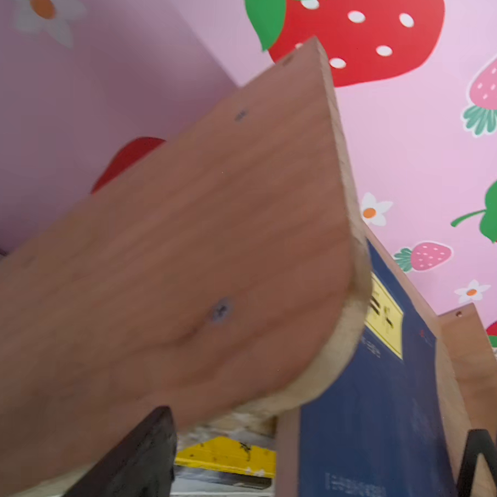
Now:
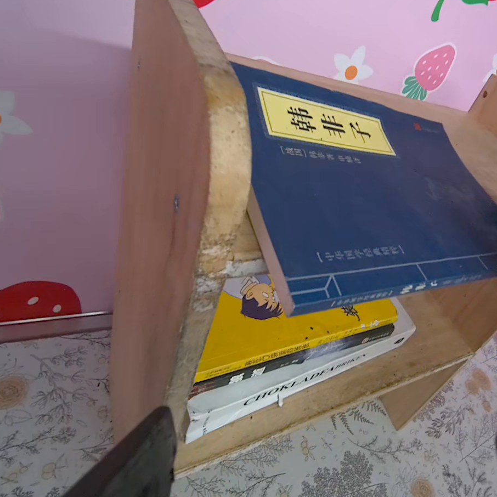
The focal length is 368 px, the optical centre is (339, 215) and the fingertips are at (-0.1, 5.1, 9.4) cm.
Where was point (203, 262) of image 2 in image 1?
[224, 419]
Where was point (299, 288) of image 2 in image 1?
out of view
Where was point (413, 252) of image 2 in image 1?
out of view
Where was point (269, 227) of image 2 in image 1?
[301, 425]
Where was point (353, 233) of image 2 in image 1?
[356, 456]
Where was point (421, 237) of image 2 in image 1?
[399, 483]
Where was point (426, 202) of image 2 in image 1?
[409, 433]
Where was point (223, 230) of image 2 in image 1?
[270, 408]
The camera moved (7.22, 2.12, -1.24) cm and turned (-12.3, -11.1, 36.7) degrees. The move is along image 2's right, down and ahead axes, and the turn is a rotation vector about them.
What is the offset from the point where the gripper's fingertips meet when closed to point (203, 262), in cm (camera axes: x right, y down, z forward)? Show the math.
Match in image 1: (224, 419)
Lens distortion: small
With the camera's turn undone = (224, 419) rotated by (12.3, 11.1, -36.7) degrees = (407, 332)
Disparity in x = 407 − 203 = 204 px
Pixels from centre = 407 − 339 = 68 px
Depth = (focal length × move right − pixels from centre × move ahead) / disparity = (368 × 7.22 − 68 × (-1.24)) / 204 = (2656.96 − (-84.32)) / 204 = 2741.28 / 204 = 13.4 cm
Right of the camera = (x − centre x) × depth / focal length = (203 − 339) × 13.4 / 368 = -5.0 cm
Down from the camera = (y − centre y) × depth / focal length = (262 − 215) × 13.4 / 368 = 1.7 cm
From the fingertips = (right, down, depth) − fingertips = (-5.0, 1.7, 13.4) − (-0.1, 5.1, 9.4) = (-4.9, -3.4, 4.0) cm
Between the fingers? no
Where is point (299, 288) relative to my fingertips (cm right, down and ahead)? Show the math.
Match in image 1: out of view, so can't triangulate
Depth by eye ≈ 13.5 cm
Right of the camera ≈ -1.5 cm
Down from the camera ≈ 2.5 cm
From the fingertips = (right, down, depth) − fingertips = (-1.5, 2.5, 13.5) − (-0.1, 5.1, 9.4) = (-1.4, -2.6, 4.1) cm
Between the fingers? no
